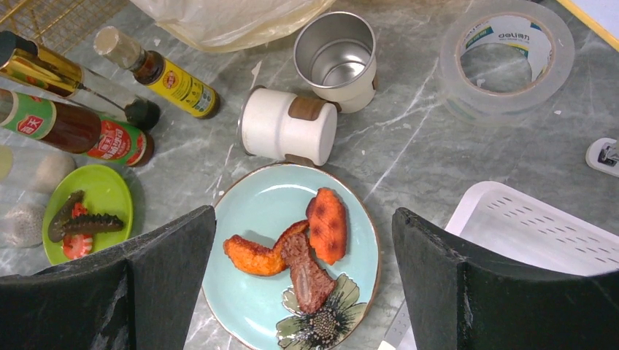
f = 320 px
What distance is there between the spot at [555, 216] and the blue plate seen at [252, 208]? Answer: roughly 27.9 centimeters
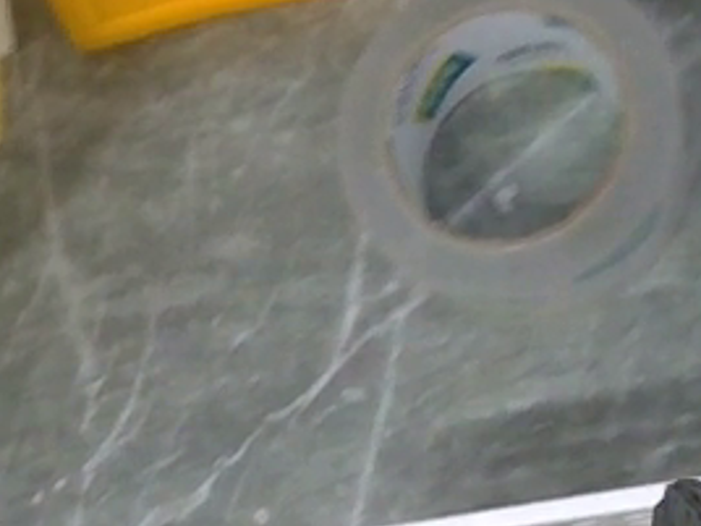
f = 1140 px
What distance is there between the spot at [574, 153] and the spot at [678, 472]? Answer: roughly 11.5 centimeters
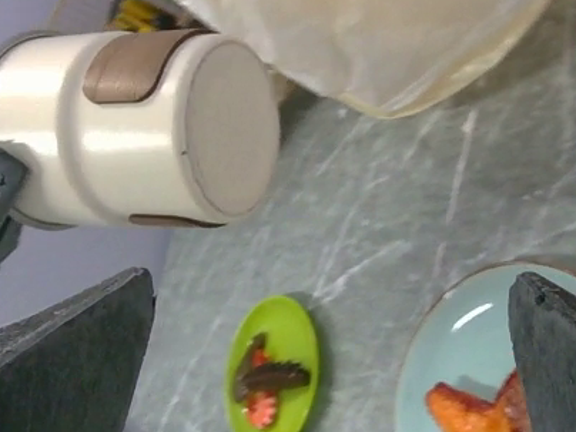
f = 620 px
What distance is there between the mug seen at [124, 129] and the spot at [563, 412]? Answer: roughly 14.9 centimeters
